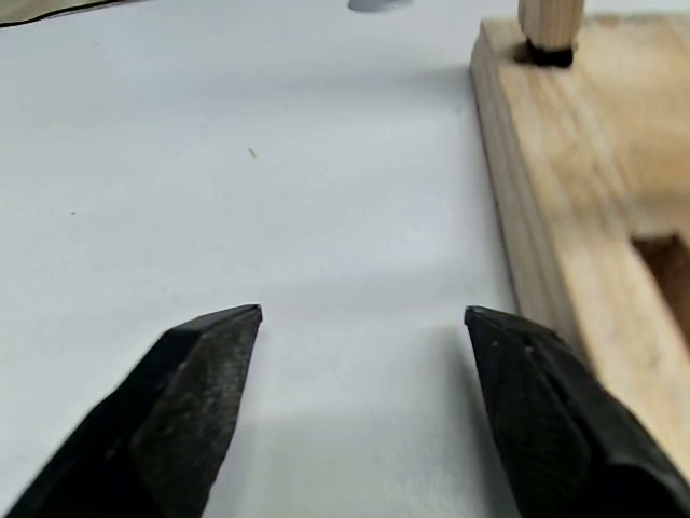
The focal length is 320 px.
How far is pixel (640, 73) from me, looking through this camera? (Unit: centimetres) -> 14.7cm
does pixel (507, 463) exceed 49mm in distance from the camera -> Yes
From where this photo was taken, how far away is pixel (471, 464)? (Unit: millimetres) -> 89mm
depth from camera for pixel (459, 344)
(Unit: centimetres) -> 10.9cm
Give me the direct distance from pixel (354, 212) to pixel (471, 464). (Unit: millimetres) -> 106mm
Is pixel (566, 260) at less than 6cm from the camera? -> No
